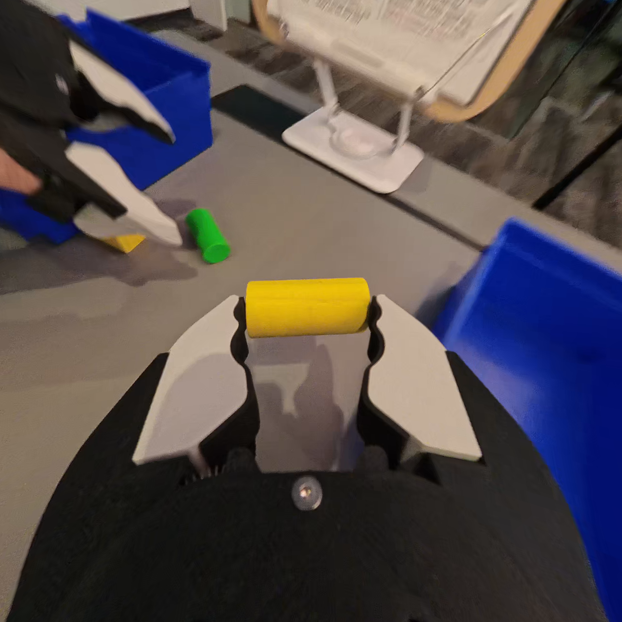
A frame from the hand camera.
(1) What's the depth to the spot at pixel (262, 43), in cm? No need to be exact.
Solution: 247 centimetres
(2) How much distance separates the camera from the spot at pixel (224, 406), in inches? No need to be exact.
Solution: 3 inches
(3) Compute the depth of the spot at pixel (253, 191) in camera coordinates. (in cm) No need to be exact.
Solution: 39 centimetres
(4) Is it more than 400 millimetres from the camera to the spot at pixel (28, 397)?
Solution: nope
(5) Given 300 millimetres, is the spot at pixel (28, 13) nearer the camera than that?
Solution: yep
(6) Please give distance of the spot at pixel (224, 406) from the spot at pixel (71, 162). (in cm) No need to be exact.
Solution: 18 centimetres
